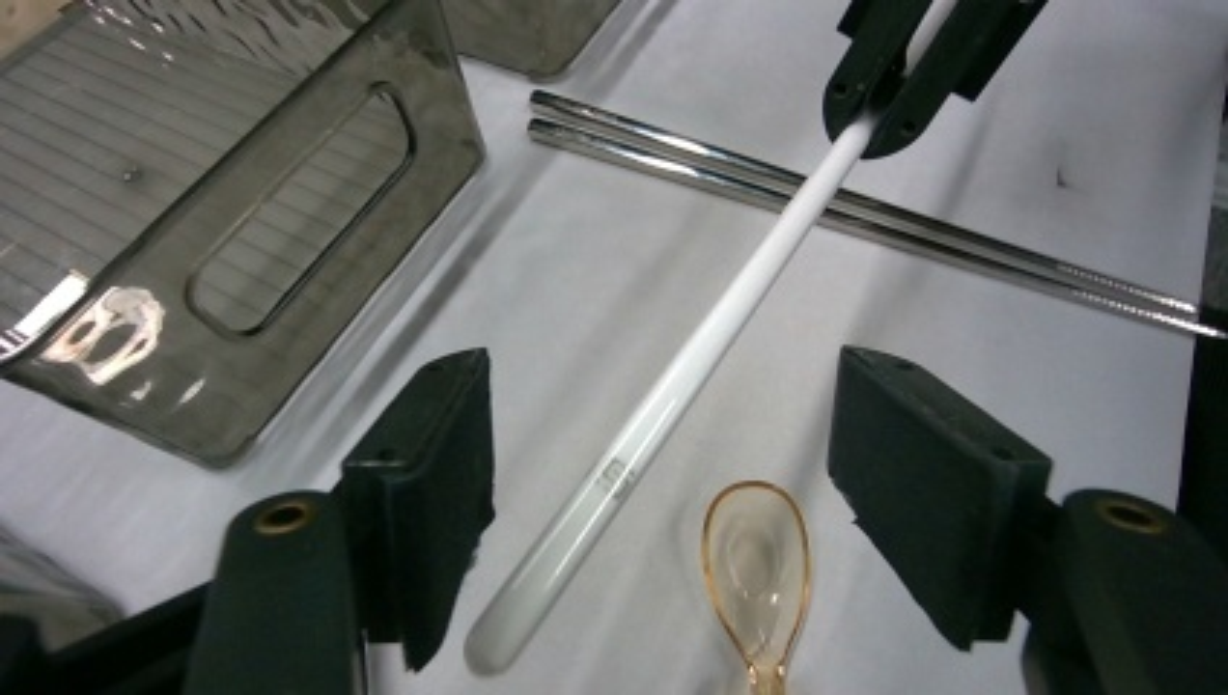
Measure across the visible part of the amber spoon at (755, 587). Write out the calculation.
True size ≈ 2.7 cm
Endpoints: (708, 587), (809, 587)
Size in the image = 809 - 708 = 101 px
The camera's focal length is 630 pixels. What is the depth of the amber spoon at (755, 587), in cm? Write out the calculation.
Distance = focal length · true size / size in the image = 630 · 2.7 / 101 = 16.8 cm
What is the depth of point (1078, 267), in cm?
20.3
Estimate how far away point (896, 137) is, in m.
0.131
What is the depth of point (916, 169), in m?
0.229
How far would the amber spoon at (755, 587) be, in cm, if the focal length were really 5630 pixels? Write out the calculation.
Distance = focal length · true size / size in the image = 5630 · 2.7 / 101 = 150.5 cm
